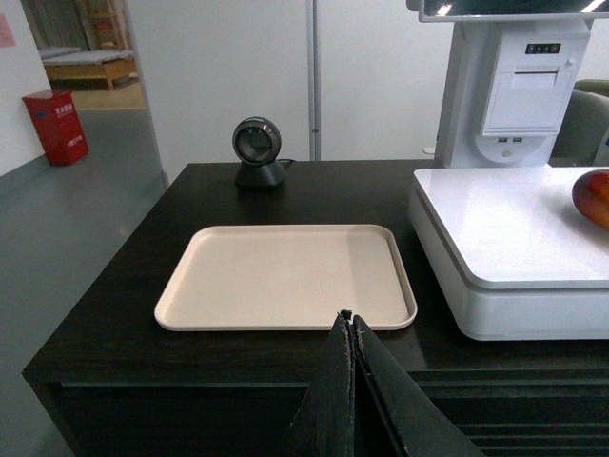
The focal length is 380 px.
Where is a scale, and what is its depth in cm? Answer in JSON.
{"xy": [534, 297], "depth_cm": 36.2}
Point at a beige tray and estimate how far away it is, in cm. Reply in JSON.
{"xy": [242, 276], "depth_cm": 51.4}
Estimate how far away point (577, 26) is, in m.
0.532
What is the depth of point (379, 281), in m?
0.495
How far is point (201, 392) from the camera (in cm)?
39.2
